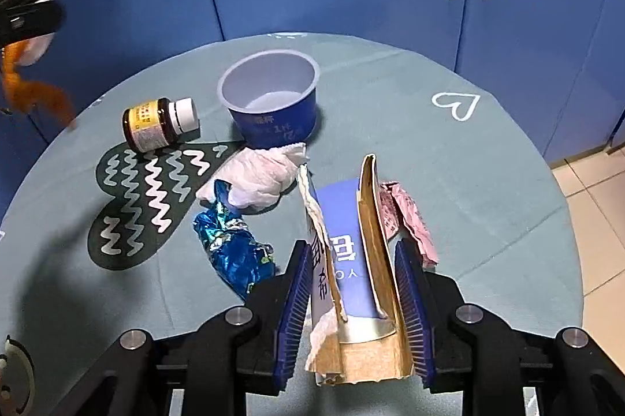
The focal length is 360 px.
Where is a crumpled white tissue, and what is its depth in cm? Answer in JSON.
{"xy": [260, 180], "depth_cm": 24.7}
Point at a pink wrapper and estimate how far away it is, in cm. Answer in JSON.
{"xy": [411, 223], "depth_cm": 22.0}
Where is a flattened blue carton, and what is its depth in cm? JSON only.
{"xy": [350, 263], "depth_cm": 12.3}
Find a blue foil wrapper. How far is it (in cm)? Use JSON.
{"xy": [233, 249], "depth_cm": 20.7}
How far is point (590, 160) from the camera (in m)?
1.038
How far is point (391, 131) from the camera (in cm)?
30.6
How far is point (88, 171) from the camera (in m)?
0.290
